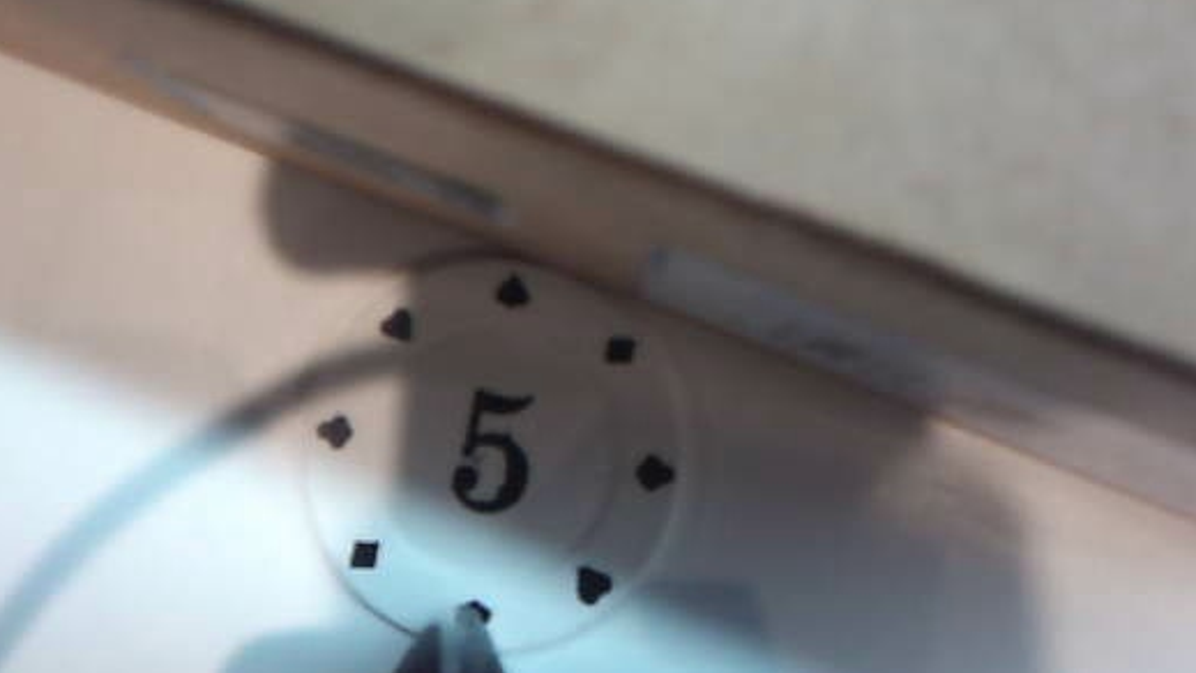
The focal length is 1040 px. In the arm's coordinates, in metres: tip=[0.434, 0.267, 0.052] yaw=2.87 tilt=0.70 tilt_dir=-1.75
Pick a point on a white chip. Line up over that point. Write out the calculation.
White chip: pixel (496, 459)
Where the gripper would land: (470, 609)
Offset right in the image ≈ 0.002 m
Offset up in the image ≈ 0.014 m
Image right, in the arm's axes = (cos(yaw), sin(yaw)) = (cos(2.87), sin(2.87)) = (-0.963, 0.268)
Image up, in the arm's axes = (-sin(yaw), cos(yaw)) = (-0.268, -0.963)
Move = offset right × image right + offset up × image up = 0.002 × (-0.963, 0.268) + 0.014 × (-0.268, -0.963) = (-0.006, -0.013) m
Target = tip + move = (0.434, 0.267) + (-0.006, -0.013) = (0.428, 0.254) m
Distance to move = √((-0.006)² + (-0.013)²) = 0.014 m
Lined up before the move (within 0.02 m)? 0.014 < 0.02, so yes
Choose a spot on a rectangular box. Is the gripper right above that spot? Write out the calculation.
Rectangular box: pixel (770, 19)
Where the gripper would land: (470, 609)
Offset right in the image ≈ 0.022 m
Offset up in the image ≈ 0.037 m
Image right, in the arm's axes = (cos(yaw), sin(yaw)) = (cos(2.87), sin(2.87)) = (-0.963, 0.268)
Image up, in the arm's axes = (-sin(yaw), cos(yaw)) = (-0.268, -0.963)
Move = offset right × image right + offset up × image up = 0.022 × (-0.963, 0.268) + 0.037 × (-0.268, -0.963) = (-0.031, -0.030) m
Target = tip + move = (0.434, 0.267) + (-0.031, -0.030) = (0.403, 0.237) m
Distance to move = √((-0.031)² + (-0.030)²) = 0.043 m
Lined up (within 0.02 m)? 0.043 ≥ 0.02, so no
